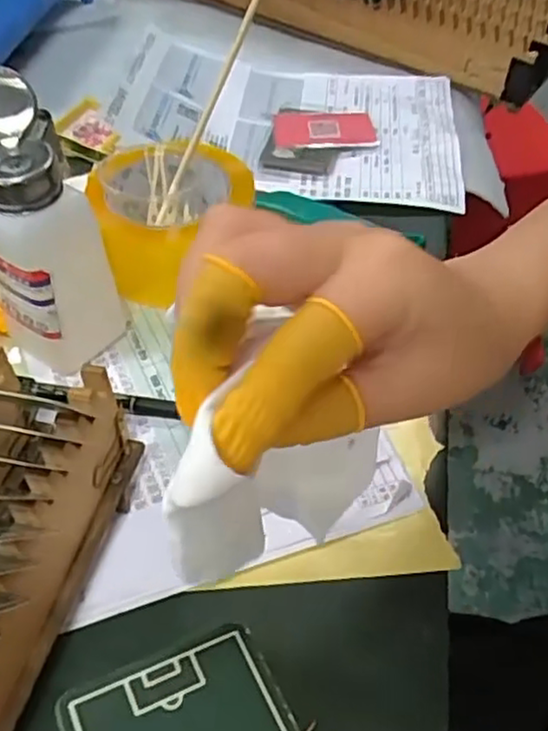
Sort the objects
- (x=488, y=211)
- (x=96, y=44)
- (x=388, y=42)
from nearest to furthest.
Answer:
1. (x=488, y=211)
2. (x=388, y=42)
3. (x=96, y=44)

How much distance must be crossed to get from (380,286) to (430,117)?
1.481 ft

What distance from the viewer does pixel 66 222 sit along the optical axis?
14.81 inches

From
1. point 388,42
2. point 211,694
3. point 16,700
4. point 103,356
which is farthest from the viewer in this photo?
point 388,42

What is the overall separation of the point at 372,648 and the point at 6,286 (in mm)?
263

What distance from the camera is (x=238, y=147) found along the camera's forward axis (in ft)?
1.902

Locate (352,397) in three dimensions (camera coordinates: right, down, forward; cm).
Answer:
(2.5, 1.0, 21.2)

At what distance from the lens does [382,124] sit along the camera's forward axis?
58.5 centimetres

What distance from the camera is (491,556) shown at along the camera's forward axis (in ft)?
3.712

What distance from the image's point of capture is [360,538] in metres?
0.334

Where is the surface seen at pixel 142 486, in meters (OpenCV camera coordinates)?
(-0.069, 0.064, 0.356)

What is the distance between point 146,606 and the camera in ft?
1.022

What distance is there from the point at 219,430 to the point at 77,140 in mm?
466

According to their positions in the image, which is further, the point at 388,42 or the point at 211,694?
the point at 388,42

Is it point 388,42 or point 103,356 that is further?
point 388,42

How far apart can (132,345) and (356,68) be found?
387 millimetres

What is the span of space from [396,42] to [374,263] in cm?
54.7

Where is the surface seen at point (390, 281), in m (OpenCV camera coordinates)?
(0.035, -0.025, 0.198)

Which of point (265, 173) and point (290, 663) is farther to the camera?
point (265, 173)

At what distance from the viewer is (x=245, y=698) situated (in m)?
0.179

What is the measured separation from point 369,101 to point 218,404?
50.2cm

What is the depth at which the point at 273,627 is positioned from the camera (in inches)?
12.03

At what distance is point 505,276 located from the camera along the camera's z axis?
0.277m
